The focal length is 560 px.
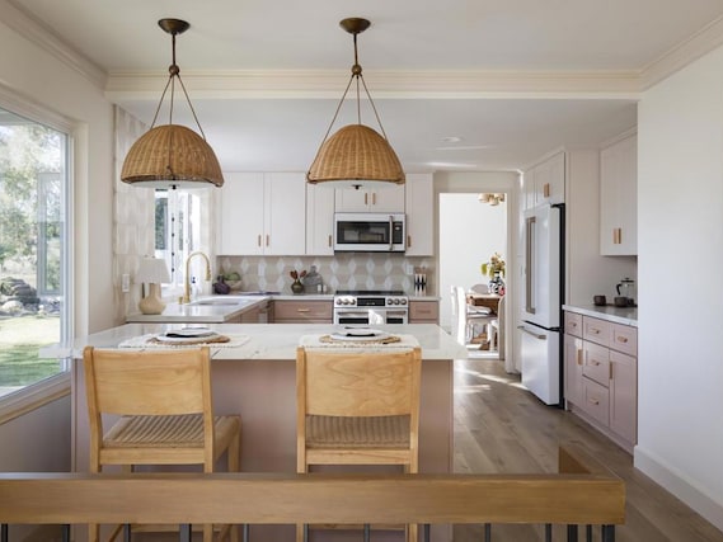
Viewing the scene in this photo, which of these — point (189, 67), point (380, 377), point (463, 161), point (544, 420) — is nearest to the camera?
point (380, 377)

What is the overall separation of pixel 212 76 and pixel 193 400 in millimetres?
2207

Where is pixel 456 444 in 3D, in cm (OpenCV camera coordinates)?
(65, 119, 382)

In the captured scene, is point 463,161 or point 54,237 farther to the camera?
point 463,161

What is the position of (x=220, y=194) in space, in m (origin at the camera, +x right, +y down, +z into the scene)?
(-1.52, -0.82, 6.06)

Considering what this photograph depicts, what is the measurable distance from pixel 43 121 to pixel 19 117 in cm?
17

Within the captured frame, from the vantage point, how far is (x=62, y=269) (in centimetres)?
302

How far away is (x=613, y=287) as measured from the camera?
4866 mm

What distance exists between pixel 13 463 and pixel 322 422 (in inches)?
57.4

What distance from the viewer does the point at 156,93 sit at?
336 cm

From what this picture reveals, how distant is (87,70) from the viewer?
10.2 ft

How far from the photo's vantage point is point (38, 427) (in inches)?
105

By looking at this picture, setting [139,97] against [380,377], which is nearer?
[380,377]

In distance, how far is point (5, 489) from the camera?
797mm

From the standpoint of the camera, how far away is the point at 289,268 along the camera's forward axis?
20.8 ft

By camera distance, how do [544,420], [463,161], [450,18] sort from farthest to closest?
[463,161] > [544,420] > [450,18]

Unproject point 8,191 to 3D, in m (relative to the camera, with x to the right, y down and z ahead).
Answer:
(-1.58, -0.36, 2.52)

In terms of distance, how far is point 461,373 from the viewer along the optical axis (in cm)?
623

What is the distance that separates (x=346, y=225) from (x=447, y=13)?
138 inches

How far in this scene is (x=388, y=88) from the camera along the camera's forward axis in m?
3.33

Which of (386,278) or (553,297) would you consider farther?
(386,278)

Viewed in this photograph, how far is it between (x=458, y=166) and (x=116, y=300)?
3692 millimetres

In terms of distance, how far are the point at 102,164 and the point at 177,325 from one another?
3.39 ft
